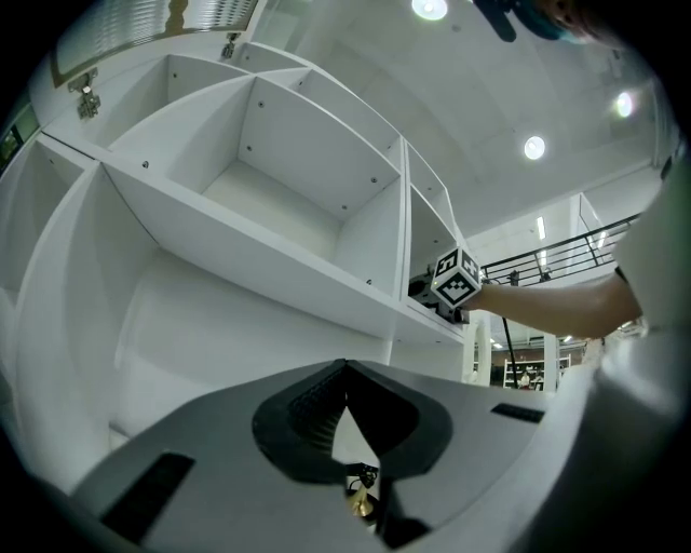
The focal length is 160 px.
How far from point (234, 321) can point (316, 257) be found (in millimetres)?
282

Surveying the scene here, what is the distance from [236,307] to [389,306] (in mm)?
317

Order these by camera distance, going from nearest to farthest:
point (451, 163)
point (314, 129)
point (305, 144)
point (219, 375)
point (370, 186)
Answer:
point (219, 375) → point (314, 129) → point (305, 144) → point (370, 186) → point (451, 163)

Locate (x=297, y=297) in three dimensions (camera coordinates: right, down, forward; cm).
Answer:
(-8.7, 3.8, 28.9)

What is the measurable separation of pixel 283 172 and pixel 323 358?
1.753 ft

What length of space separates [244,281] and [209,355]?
7.13 inches

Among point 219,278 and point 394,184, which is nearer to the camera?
point 219,278

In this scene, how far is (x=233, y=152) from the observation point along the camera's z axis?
336 mm

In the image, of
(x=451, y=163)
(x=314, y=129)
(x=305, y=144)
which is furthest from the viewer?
(x=451, y=163)

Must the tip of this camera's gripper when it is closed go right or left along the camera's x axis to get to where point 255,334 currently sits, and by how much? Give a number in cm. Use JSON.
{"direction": "left", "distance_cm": 20.9}

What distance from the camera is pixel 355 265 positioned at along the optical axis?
351 mm

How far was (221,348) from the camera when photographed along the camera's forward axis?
0.280 metres

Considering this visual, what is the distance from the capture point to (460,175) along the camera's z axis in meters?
2.741

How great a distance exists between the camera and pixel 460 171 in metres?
2.653

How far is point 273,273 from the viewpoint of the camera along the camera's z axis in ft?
0.660

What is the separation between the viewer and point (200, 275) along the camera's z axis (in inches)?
11.25

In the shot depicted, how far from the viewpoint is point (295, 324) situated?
1.258 feet

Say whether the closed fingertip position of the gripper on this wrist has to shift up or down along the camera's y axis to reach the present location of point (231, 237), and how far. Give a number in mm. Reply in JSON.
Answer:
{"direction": "up", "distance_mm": 92}

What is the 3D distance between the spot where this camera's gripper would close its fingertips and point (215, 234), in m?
0.175

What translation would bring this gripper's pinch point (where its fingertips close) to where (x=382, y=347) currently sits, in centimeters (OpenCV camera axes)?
(12.0, 18.7, 41.1)

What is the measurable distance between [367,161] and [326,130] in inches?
4.67

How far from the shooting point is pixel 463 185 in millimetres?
2888

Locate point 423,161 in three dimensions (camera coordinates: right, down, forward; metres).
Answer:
(0.315, -0.461, 0.535)

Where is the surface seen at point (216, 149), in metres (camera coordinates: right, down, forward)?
(-0.294, -0.291, 0.257)

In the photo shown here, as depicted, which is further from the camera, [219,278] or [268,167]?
[268,167]

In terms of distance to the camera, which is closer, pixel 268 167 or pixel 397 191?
pixel 397 191

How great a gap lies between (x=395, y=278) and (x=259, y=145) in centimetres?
47.8
